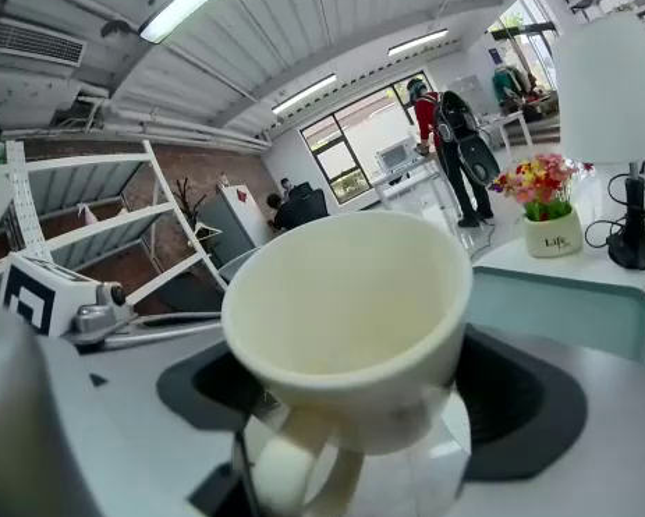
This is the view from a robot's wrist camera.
From the lens, pixel (219, 114) is about 2.8 m away.
Pixel (275, 66) and pixel (219, 114) sit about 1.2 m from each other.
The camera is separated from pixel (443, 147) by 1.4 m.
The direct distance between pixel (464, 206) and pixel (517, 82) works out to 4.8 m.
The z-distance from the camera to pixel (183, 223) is 1.4 m.
Between pixel (198, 229) and pixel (517, 82), the object deeper in the scene is pixel (517, 82).
Between pixel (198, 229) and pixel (183, 223), the distance is 0.4 m.
Measured from the camera, pixel (275, 66) is 2.2 m away.
